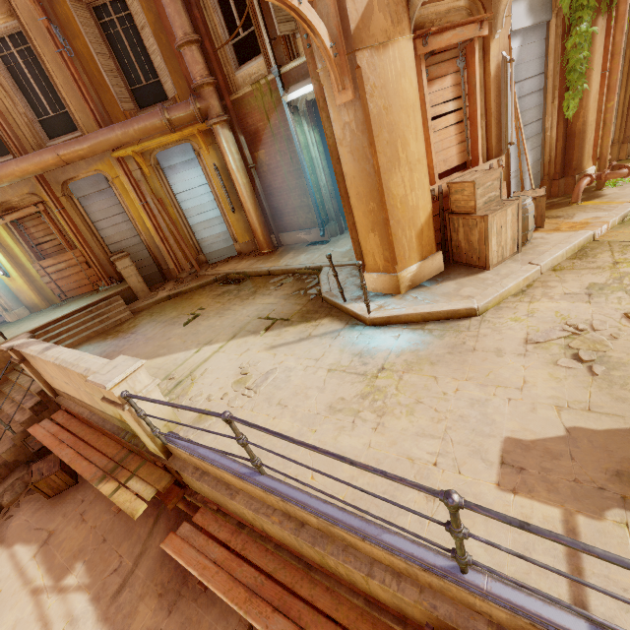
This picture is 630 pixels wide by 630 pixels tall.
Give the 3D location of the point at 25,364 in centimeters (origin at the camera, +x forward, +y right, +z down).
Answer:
(682, -628, 108)

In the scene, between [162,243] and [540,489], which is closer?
[540,489]

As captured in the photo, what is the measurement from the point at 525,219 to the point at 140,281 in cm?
1091

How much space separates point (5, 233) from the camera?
10.4 metres

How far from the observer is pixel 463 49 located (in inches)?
208

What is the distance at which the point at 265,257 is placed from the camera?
1049 cm

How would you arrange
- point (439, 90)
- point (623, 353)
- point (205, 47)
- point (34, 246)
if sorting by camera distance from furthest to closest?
point (34, 246), point (205, 47), point (439, 90), point (623, 353)

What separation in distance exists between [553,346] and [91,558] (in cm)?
809

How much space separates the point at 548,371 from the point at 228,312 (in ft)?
21.1

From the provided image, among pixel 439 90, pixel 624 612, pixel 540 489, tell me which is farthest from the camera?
pixel 439 90

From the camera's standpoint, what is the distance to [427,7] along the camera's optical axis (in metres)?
4.74

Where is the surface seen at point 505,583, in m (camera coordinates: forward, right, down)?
(2.14, 1.30, 1.82)

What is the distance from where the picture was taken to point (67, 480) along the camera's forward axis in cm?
674

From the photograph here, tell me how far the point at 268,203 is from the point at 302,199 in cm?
140

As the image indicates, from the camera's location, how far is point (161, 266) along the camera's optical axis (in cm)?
1157

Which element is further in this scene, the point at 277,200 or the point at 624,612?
the point at 277,200

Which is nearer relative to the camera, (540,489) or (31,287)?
(540,489)

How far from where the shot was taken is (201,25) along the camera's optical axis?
8156 mm

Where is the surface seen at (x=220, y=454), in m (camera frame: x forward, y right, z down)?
(3.88, -1.17, 1.72)

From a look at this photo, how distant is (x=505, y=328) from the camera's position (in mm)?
4375

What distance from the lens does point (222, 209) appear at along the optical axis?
36.9 feet

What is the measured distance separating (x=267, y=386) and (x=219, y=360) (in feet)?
5.10

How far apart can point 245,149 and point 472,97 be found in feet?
20.8
